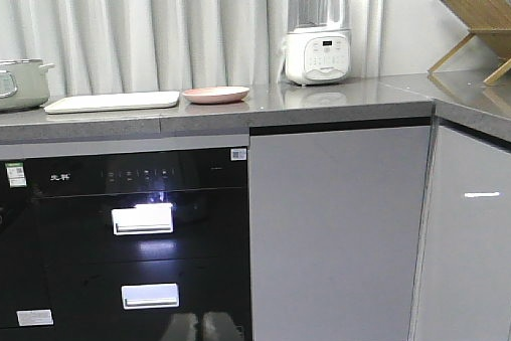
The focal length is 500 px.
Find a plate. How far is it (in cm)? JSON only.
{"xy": [224, 95], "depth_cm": 138.6}
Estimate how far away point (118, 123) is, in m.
1.266
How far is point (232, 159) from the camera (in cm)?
131.6
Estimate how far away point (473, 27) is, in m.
1.661
